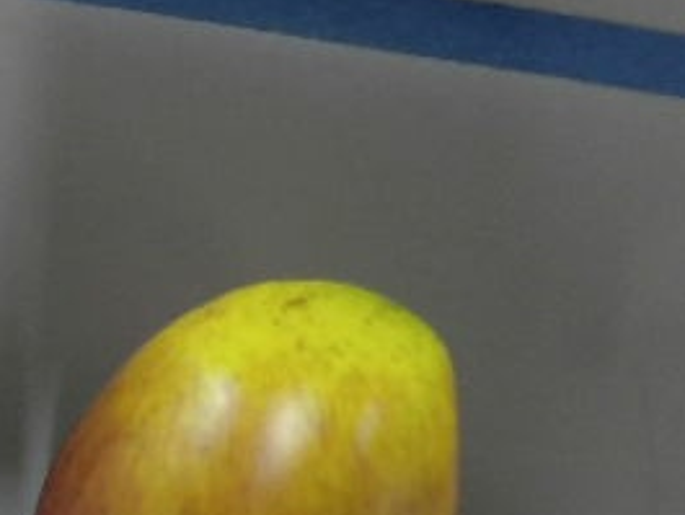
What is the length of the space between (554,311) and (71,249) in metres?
0.075

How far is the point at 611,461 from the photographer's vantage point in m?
0.193

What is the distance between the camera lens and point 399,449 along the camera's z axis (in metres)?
0.153

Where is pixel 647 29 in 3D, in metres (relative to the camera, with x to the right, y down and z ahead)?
(0.046, -0.034, 0.189)

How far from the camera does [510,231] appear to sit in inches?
7.37

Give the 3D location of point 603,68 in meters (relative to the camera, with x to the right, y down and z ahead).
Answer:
(0.039, -0.029, 0.189)

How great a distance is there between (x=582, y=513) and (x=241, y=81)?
0.282 feet

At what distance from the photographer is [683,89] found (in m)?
0.191

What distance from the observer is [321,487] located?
0.146 metres

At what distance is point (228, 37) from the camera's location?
0.179 meters

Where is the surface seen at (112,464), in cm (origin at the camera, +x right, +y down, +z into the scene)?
(-2.9, 2.6, 14.6)

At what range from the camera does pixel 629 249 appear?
7.50 inches

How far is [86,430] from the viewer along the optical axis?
15.6 cm

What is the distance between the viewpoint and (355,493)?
5.81 inches
